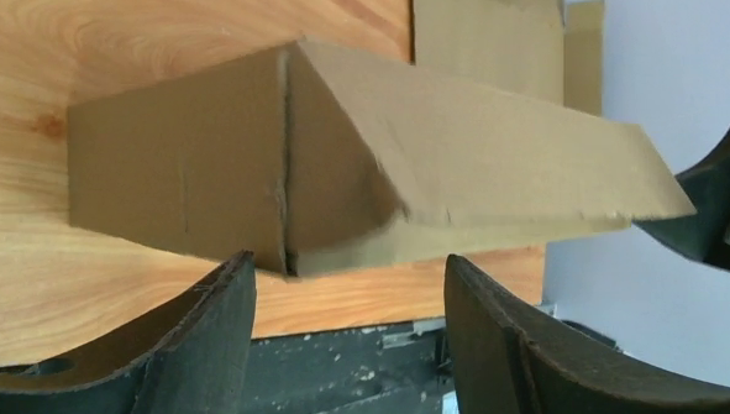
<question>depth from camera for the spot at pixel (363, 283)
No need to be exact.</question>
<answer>It's about 47 cm away.</answer>
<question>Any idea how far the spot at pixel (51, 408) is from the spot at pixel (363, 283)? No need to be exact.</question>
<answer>~43 cm</answer>
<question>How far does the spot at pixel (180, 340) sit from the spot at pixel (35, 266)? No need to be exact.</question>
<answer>Just about 22 cm.</answer>
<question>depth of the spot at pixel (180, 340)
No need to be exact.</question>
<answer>Maybe 8 cm.</answer>
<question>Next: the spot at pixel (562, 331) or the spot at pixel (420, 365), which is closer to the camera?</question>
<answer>The spot at pixel (562, 331), it seems.</answer>
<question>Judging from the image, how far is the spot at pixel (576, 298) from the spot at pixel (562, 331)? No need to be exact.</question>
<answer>It's about 87 cm.</answer>
